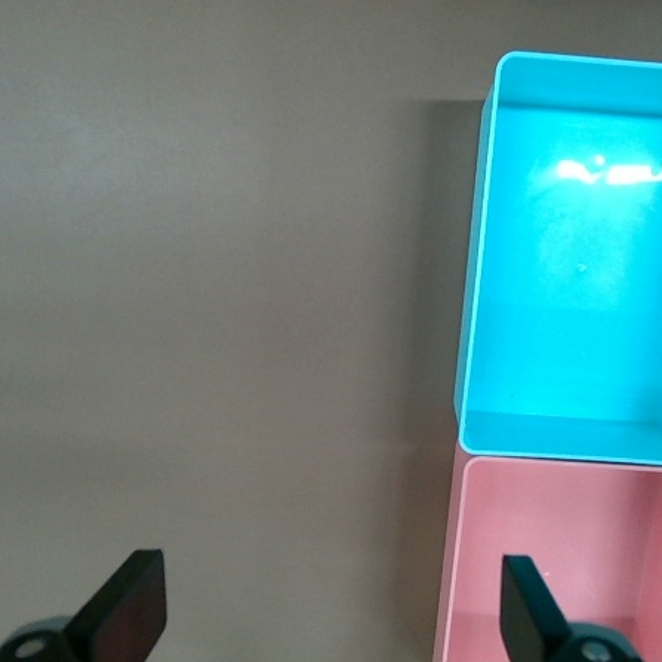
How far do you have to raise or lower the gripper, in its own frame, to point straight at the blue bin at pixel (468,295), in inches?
You'd move 2.9 in up.
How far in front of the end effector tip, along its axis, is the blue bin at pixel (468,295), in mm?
Around 355 mm to go.
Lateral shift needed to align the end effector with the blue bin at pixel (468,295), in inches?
Roughly 3.8 in to the right.
